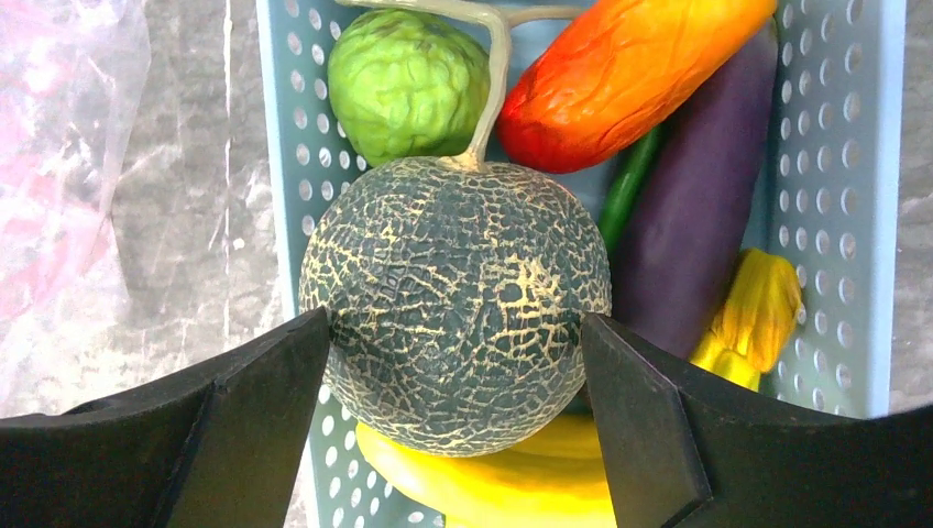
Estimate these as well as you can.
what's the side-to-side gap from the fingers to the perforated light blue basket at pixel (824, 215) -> About 128 mm to the right.
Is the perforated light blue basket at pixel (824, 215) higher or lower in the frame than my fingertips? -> In the frame, the perforated light blue basket at pixel (824, 215) appears higher than the fingertips.
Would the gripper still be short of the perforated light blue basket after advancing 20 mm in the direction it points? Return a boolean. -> True
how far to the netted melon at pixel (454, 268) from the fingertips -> Distance is 21 mm.
